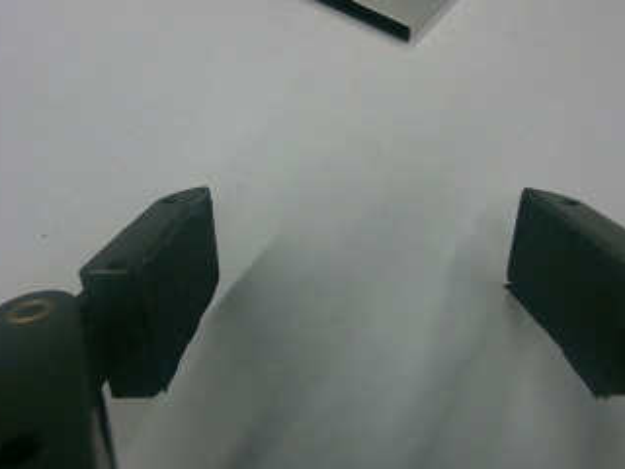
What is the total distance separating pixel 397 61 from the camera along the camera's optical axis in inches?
5.51

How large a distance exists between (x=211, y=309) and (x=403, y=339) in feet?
0.16

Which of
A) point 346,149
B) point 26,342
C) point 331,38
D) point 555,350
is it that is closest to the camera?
point 26,342

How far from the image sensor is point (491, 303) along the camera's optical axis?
0.10 meters

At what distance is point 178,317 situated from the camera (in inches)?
3.19

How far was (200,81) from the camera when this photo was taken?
0.469 feet

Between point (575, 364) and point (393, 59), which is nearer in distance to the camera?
point (575, 364)

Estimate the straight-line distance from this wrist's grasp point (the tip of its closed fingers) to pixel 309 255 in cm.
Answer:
1.6

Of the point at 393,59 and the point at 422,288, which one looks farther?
the point at 393,59

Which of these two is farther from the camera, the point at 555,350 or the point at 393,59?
the point at 393,59

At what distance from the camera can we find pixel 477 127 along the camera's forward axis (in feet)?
0.41

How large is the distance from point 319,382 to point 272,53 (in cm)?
10.9

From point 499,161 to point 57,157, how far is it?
0.13 metres

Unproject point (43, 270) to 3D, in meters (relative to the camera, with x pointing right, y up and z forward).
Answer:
(-0.071, -0.010, 0.116)

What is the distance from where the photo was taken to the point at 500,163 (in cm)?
11.9

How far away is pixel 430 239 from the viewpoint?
11.0 cm

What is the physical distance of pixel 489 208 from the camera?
113 millimetres

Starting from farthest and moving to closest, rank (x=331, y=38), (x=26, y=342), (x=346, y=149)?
(x=331, y=38) > (x=346, y=149) > (x=26, y=342)

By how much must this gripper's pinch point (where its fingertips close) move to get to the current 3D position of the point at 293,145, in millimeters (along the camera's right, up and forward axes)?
(-17, 22, 21)

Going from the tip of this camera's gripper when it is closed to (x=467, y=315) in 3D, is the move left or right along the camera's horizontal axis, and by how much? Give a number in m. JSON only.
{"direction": "right", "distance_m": 0.026}

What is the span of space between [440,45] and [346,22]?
3.5 cm

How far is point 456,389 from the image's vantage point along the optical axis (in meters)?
0.09

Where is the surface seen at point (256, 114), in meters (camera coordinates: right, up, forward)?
(-0.017, 0.038, 0.135)

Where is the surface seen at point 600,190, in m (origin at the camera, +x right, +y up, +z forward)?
(0.080, 0.012, 0.113)

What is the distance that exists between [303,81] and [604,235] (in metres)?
0.10

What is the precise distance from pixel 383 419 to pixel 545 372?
1.52 inches

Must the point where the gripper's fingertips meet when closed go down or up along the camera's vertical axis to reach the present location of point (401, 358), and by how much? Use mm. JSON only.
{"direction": "down", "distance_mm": 33}
